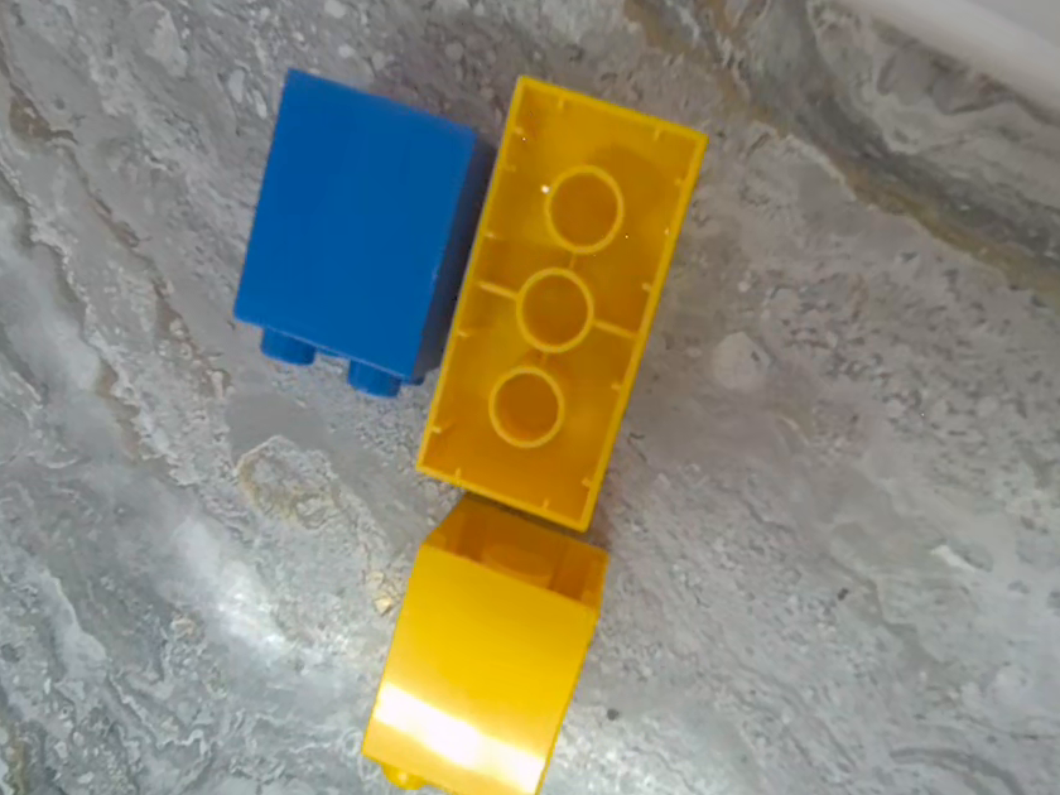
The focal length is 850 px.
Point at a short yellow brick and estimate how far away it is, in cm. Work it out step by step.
Location: (481, 661)
Opposite edges: (395, 629), (575, 692)
Apparent size = √((575 − 395)² + (692 − 629)²) = 191 px
Real size ≈ 3.2 cm
Depth = focal length × real size ÷ apparent size = 850 × 3.2 ÷ 191 = 14.2 cm
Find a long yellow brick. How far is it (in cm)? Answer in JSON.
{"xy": [557, 307], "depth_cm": 14.5}
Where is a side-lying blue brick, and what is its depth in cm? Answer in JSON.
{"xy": [352, 227], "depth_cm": 13.6}
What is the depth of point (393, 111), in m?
0.13
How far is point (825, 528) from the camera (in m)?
0.16
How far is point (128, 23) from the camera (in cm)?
16.8
